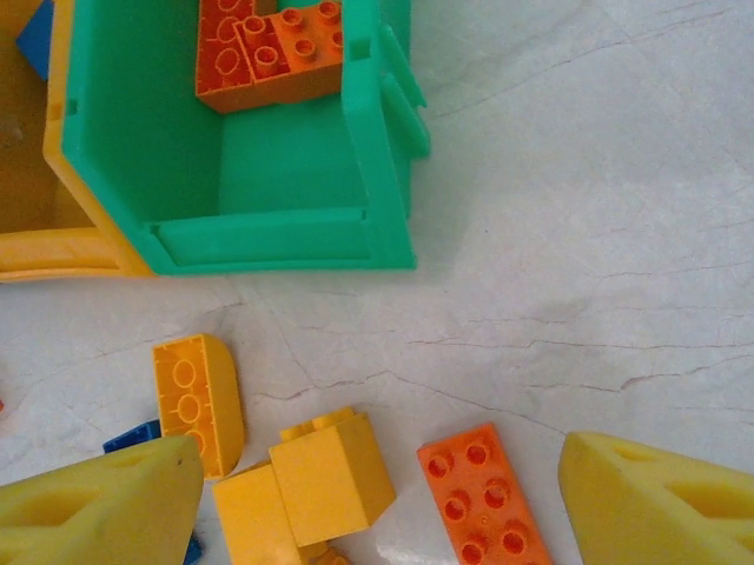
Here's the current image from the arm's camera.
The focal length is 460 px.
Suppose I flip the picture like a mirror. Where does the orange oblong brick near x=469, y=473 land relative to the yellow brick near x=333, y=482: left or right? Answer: Left
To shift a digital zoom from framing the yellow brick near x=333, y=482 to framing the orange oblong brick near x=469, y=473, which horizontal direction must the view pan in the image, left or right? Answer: Right
